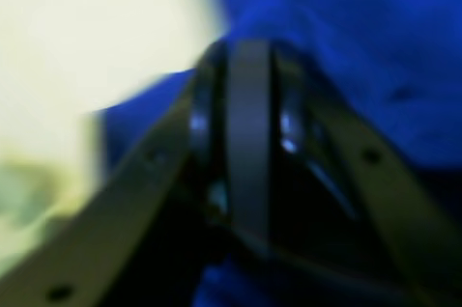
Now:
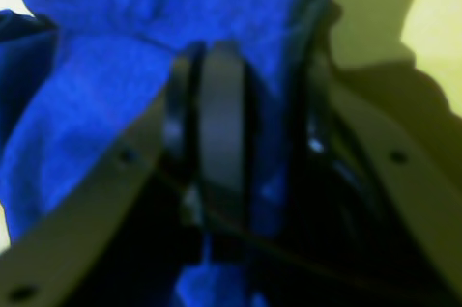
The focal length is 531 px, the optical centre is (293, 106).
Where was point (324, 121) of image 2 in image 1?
on the gripper
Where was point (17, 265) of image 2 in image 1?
on the gripper
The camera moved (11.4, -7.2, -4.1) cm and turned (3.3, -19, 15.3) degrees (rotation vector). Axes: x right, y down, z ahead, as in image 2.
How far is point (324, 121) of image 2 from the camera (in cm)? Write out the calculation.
In image 1: it moves with the camera, so can't triangulate
Estimated depth ~ 9.7 cm
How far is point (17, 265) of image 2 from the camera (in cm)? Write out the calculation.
In image 1: it moves with the camera, so can't triangulate
Estimated depth ~ 6.3 cm
